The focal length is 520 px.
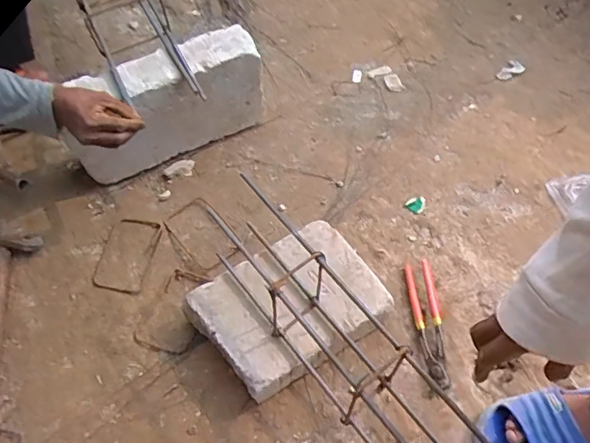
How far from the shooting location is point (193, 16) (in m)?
1.272

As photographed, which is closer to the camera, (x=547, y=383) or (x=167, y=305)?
(x=547, y=383)

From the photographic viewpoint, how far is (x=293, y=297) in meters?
0.791

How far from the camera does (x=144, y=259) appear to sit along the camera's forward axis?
0.922 metres

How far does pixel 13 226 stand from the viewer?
0.937 metres

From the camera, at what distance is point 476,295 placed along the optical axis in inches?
34.95

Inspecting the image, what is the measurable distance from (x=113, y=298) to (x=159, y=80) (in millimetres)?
381

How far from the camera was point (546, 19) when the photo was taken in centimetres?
133.4

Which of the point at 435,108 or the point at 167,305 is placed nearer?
the point at 167,305

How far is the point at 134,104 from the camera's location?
0.897 meters

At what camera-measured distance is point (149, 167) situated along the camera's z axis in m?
1.027

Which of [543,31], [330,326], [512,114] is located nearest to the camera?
[330,326]

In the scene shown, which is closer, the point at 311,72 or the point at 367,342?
the point at 367,342

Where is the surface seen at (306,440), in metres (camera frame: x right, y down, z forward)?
(0.017, 0.323, 0.765)

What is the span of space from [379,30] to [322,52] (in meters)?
0.168

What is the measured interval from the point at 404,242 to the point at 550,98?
21.38 inches

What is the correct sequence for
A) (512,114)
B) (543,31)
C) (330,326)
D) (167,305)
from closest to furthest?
(330,326), (167,305), (512,114), (543,31)

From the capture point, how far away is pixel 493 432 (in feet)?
2.435

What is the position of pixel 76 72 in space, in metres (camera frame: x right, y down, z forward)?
(-0.500, -0.340, 1.183)

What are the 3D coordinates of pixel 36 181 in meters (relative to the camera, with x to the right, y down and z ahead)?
(-0.488, -0.075, 0.977)

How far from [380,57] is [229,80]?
45.3 cm

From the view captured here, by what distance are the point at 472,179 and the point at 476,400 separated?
0.438 m

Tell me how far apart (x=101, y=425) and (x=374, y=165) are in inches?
26.34
